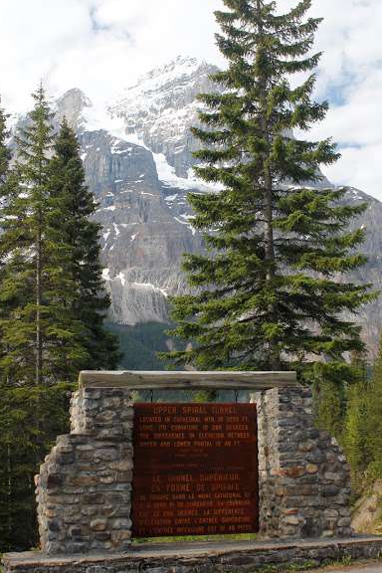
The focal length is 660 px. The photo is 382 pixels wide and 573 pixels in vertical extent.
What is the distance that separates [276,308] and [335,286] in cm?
174

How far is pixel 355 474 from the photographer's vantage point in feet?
203

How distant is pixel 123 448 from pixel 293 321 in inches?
357

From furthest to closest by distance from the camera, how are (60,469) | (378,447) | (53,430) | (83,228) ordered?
(378,447)
(83,228)
(53,430)
(60,469)

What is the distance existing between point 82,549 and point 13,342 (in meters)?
15.3

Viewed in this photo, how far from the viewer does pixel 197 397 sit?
707 inches

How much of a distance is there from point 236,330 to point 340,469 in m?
6.81

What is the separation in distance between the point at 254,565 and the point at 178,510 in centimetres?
150

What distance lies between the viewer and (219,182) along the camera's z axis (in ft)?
65.2

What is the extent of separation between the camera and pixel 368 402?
220 ft

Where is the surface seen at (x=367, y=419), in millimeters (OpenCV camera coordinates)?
(16559, 12456, 62898)

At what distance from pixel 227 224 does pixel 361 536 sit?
32.8 ft

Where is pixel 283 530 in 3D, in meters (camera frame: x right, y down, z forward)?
(1.58, 4.20, 11.53)

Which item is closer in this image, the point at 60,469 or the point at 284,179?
the point at 60,469

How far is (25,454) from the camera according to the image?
91.0 ft

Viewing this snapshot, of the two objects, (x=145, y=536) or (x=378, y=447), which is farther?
(x=378, y=447)

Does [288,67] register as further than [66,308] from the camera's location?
No

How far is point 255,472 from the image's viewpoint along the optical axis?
38.8ft

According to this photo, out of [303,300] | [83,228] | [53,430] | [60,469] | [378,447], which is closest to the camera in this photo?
[60,469]

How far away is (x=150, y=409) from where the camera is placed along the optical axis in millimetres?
11409

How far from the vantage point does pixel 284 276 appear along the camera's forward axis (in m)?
18.6

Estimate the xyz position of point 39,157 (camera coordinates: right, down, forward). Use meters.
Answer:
(-6.00, -5.10, 26.13)

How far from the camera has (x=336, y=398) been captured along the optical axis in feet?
252
